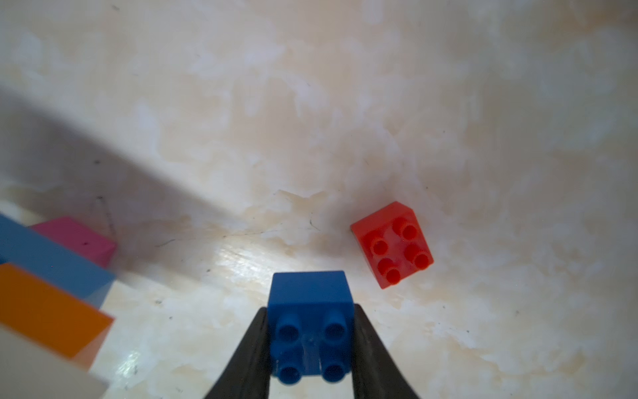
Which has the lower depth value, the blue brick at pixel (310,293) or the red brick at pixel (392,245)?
blue brick
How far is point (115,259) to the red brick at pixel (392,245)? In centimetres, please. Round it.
16
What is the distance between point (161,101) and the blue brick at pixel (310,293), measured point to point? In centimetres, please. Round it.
12
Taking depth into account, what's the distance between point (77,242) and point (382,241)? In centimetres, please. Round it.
16
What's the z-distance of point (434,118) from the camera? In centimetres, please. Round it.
13
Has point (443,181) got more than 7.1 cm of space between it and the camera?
Yep
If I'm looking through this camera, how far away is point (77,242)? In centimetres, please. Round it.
12
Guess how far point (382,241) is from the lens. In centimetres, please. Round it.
11
